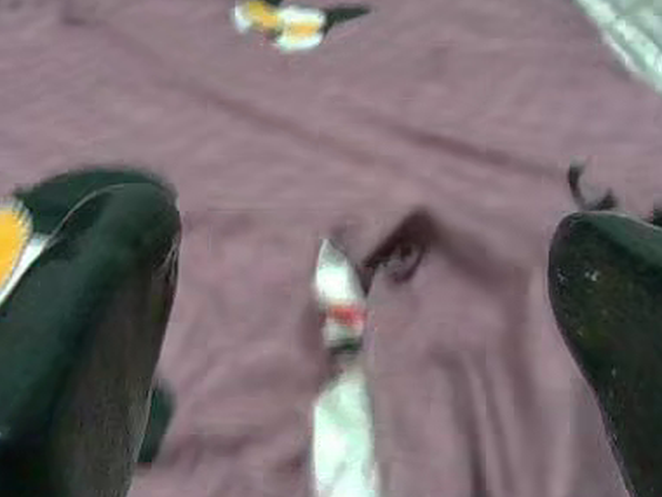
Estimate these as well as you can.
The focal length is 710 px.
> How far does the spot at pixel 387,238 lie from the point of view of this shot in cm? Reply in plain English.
Maybe 32.4 cm.
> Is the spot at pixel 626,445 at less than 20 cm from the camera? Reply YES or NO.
YES
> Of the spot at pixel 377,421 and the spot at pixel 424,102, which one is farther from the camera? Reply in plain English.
My answer is the spot at pixel 424,102.
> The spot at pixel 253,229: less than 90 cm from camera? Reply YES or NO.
YES
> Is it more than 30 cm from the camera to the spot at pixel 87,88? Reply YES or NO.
YES
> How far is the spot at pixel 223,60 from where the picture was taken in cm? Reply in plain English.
Approximately 56.4 cm.
